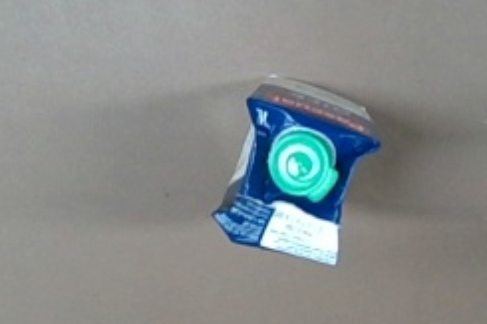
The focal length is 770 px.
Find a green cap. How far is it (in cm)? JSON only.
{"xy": [301, 163], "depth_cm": 37.4}
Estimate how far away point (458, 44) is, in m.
0.55
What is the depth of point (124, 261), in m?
0.60
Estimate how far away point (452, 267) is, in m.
0.59
